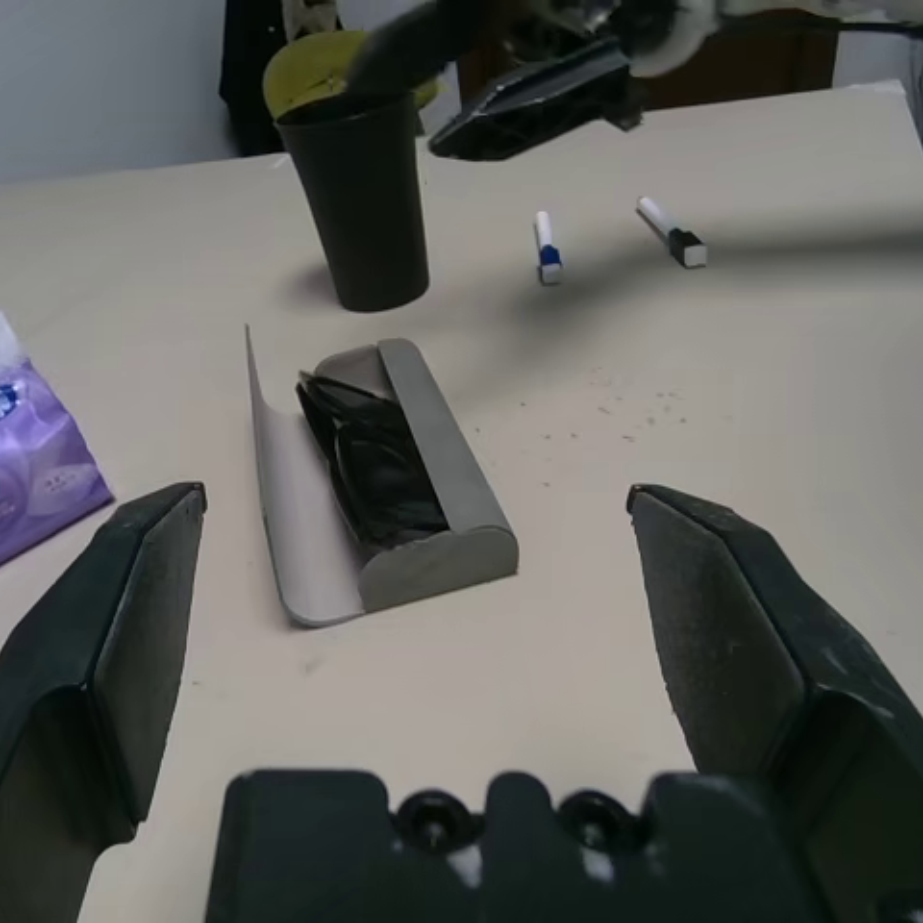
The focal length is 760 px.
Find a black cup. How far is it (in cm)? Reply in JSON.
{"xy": [349, 143], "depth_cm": 40.0}
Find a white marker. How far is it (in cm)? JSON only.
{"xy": [548, 258], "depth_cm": 45.4}
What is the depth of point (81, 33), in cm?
190.2
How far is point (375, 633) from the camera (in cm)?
25.9
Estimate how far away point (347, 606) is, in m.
0.269
